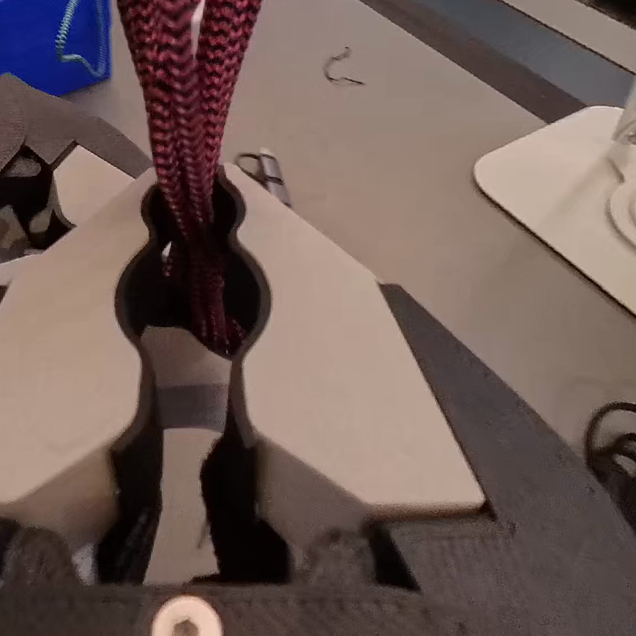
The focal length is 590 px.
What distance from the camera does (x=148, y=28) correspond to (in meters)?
0.082

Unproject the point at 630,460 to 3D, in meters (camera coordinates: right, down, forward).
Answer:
(0.149, 0.065, 0.349)

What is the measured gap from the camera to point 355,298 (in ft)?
0.315

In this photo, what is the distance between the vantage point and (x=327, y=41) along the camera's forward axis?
0.531 meters

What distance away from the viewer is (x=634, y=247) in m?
0.427

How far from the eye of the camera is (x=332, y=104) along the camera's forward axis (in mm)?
481

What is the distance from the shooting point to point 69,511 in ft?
0.217

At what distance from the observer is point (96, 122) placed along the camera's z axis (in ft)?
0.531

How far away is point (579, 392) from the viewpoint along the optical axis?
14.48 inches

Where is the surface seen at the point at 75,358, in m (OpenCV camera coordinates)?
(-0.033, 0.005, 0.077)

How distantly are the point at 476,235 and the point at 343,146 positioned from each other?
117 millimetres

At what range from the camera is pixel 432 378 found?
3.37 inches

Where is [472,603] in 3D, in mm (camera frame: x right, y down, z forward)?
(13, 26, 64)
